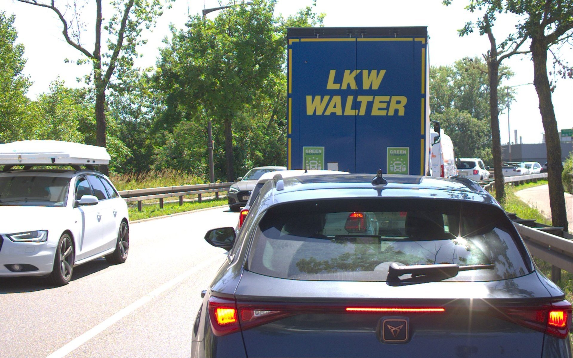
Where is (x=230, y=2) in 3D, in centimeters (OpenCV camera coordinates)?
(-216, -682, 4062)

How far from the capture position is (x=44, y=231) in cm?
1270

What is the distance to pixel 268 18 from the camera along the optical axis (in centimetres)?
3897

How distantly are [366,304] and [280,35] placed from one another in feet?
119

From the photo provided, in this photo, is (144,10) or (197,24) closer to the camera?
(144,10)

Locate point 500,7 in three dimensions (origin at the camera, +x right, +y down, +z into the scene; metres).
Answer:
(3.24, -2.49, 15.31)

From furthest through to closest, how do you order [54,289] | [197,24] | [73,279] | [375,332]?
[197,24] > [73,279] > [54,289] > [375,332]

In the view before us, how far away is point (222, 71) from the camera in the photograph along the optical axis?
38.9 meters

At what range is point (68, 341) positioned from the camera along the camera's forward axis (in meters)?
8.76

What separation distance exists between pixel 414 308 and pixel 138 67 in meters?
23.8

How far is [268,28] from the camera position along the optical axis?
3939cm

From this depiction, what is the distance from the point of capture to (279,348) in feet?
13.1

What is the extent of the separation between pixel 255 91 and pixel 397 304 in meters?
36.2

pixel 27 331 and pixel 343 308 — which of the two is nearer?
pixel 343 308

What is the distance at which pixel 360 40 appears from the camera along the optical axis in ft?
61.2

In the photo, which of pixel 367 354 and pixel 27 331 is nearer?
pixel 367 354

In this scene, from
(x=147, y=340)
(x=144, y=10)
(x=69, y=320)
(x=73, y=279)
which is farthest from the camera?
(x=144, y=10)

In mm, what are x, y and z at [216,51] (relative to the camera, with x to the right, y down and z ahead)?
(-2552, -4613, 38418)

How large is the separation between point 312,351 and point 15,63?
29138 millimetres

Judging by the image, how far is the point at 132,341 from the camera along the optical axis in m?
8.76

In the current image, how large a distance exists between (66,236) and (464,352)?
9555 mm

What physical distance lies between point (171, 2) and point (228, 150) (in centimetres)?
2180

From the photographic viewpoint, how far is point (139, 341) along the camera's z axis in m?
8.77
